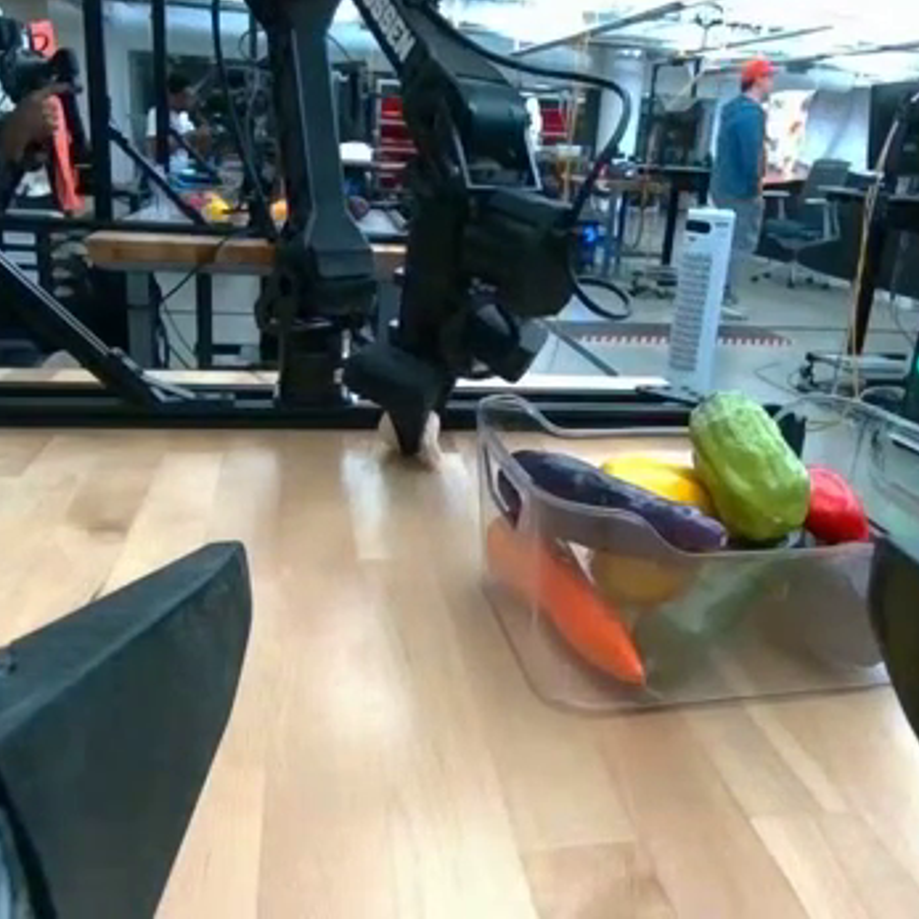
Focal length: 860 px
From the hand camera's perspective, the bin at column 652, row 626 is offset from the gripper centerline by 16 centimeters down.
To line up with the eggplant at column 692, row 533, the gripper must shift right.
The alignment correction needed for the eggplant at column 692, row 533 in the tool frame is 9 centimeters right and 11 centimeters down.
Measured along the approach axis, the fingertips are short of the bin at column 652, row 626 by 24 centimeters.
